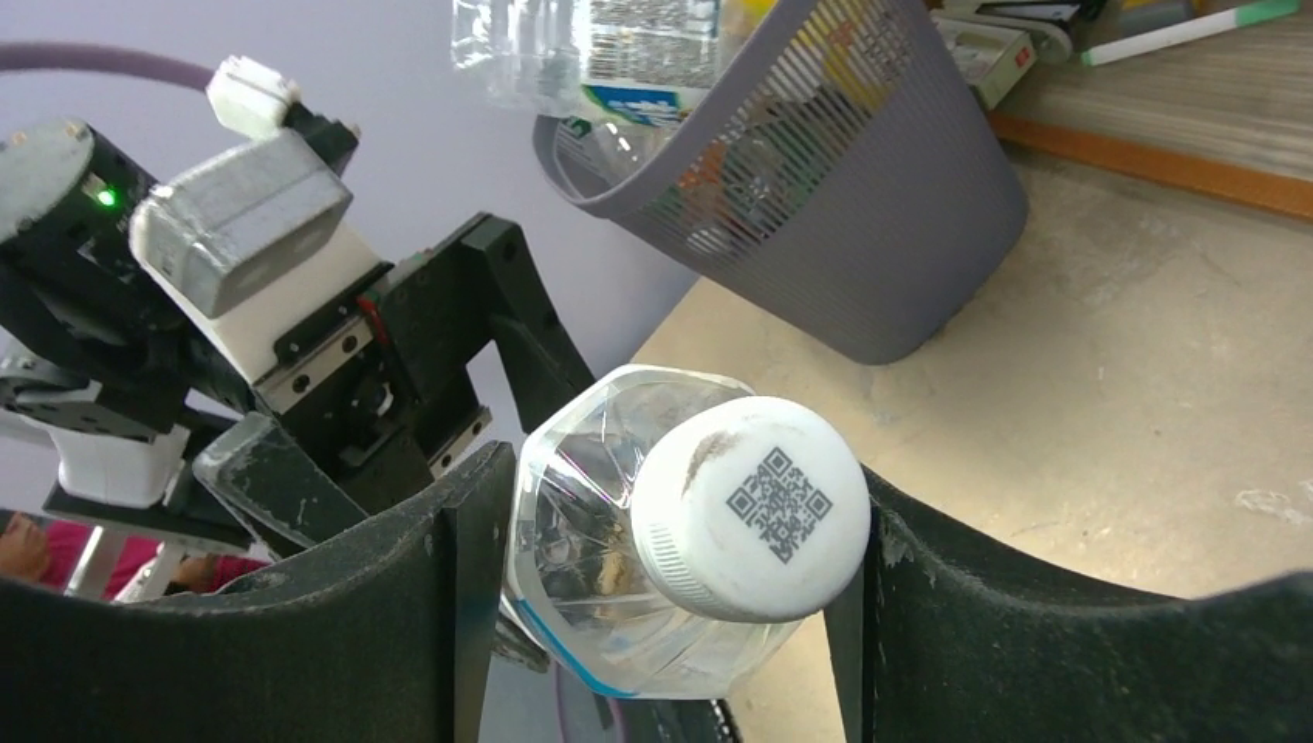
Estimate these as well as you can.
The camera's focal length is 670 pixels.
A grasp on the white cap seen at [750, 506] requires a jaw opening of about 1.4 inches.
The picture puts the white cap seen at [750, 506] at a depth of 3.5 inches.
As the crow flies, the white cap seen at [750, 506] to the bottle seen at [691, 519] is 0.3 inches.
